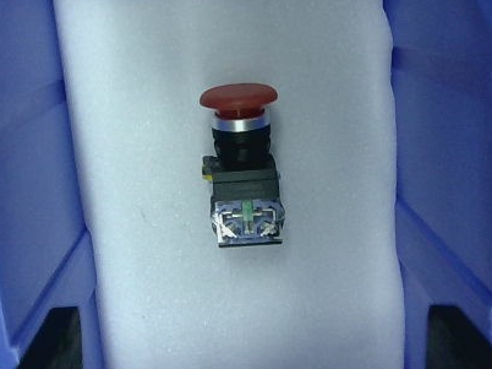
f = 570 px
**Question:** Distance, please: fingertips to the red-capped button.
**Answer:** About 4.8 inches

